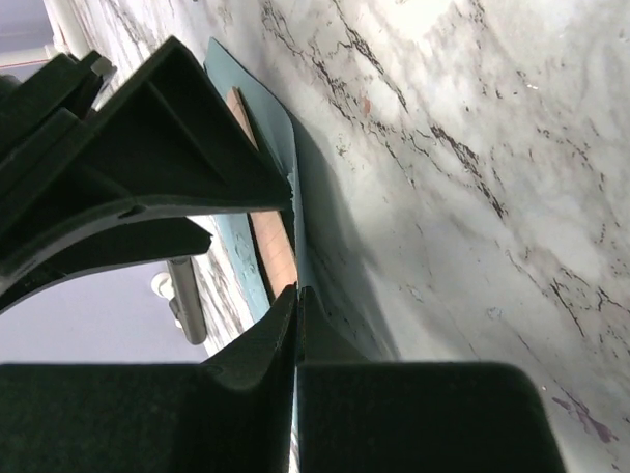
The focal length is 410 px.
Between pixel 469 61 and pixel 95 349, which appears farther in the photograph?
pixel 95 349

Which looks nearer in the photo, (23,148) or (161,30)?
(23,148)

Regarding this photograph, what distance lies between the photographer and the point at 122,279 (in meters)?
0.673

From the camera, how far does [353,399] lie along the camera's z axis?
0.103 feet

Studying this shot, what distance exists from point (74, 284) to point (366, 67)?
66.8 cm

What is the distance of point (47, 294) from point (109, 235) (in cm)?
52.9

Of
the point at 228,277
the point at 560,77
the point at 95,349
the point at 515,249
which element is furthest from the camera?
the point at 95,349

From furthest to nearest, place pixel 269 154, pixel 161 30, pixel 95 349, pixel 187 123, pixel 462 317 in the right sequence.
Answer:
pixel 95 349
pixel 161 30
pixel 269 154
pixel 187 123
pixel 462 317

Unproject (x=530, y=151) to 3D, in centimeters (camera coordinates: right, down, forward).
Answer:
(4.8, -1.9, 8.9)

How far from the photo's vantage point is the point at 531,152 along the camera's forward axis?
8.9 cm

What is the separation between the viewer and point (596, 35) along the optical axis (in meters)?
0.072

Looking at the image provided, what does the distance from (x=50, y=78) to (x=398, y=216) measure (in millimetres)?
125

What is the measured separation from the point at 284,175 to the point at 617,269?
13.5cm

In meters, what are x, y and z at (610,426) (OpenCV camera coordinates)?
(0.071, 0.045, 0.095)

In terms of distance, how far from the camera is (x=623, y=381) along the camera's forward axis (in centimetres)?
8.8

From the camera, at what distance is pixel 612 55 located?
0.071 metres

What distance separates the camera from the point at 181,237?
23.3 centimetres

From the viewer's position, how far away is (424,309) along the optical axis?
0.140 meters

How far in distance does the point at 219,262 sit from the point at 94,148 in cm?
25.2

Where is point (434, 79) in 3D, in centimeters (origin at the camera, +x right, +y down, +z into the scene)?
(3.1, -4.0, 10.4)

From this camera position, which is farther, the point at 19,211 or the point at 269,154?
the point at 269,154

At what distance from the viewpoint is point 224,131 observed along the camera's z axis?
17.0 centimetres

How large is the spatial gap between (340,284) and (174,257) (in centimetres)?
9.9
